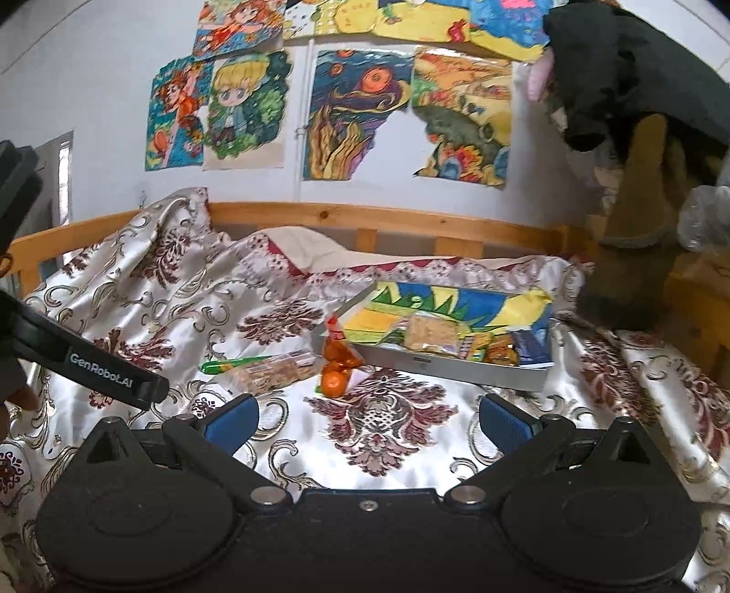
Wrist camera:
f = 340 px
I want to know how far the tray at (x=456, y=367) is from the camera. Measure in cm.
43.2 cm
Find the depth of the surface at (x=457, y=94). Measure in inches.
28.3 in
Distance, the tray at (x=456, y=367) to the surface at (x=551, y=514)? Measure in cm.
39.6 cm
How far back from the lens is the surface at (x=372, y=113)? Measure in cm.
76.3 cm
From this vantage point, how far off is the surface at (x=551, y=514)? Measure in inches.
1.8 in
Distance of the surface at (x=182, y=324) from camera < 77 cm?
yes
